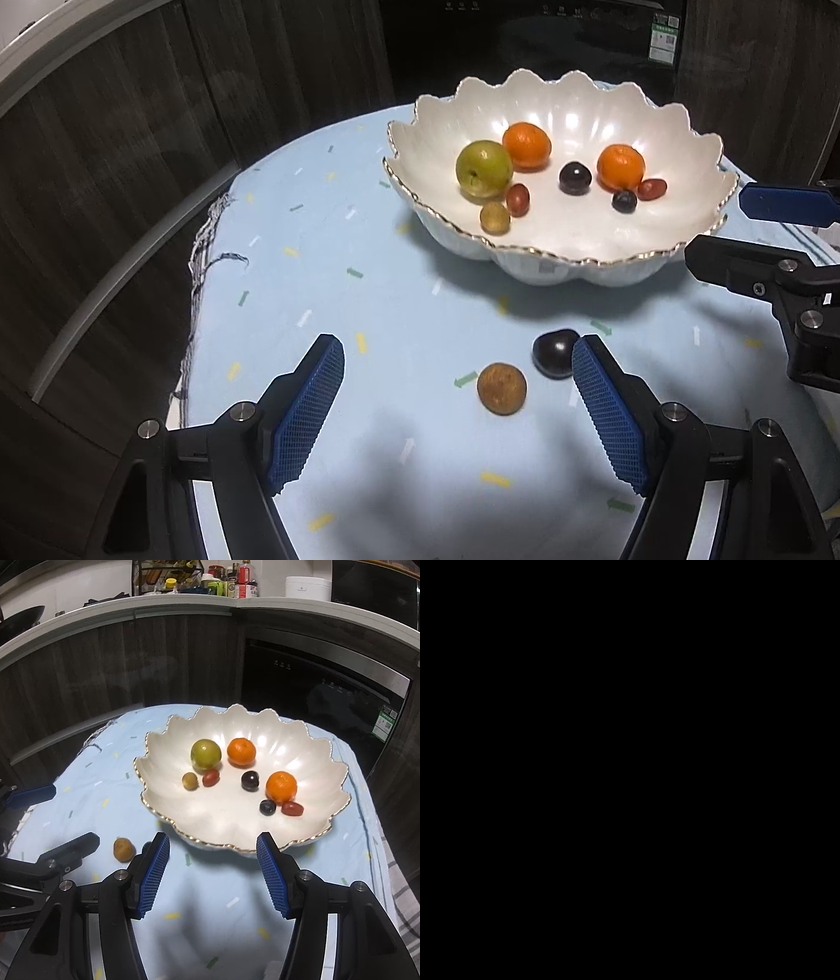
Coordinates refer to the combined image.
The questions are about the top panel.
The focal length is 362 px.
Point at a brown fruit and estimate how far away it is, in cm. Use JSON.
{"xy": [502, 389], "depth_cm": 17.1}
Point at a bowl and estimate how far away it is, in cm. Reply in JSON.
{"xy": [639, 257], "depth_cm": 16.2}
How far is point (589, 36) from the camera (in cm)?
50.1
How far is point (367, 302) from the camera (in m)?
0.242
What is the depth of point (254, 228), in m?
0.307
